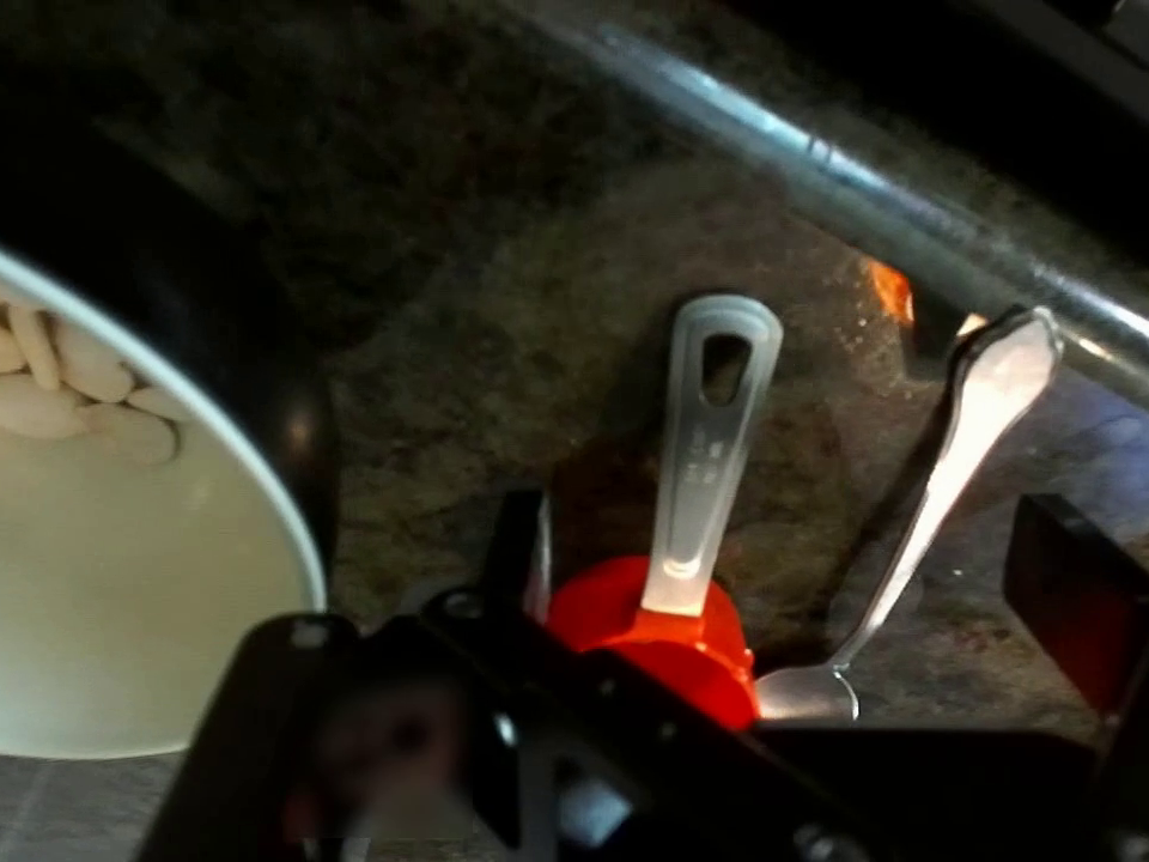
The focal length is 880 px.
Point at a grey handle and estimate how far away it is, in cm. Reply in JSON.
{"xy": [705, 447], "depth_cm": 16.8}
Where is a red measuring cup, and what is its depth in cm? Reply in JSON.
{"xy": [646, 608], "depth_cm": 18.3}
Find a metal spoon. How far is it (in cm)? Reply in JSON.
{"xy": [1003, 372], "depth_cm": 17.0}
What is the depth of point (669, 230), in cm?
15.5
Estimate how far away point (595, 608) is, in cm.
19.8
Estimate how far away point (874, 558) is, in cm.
21.2
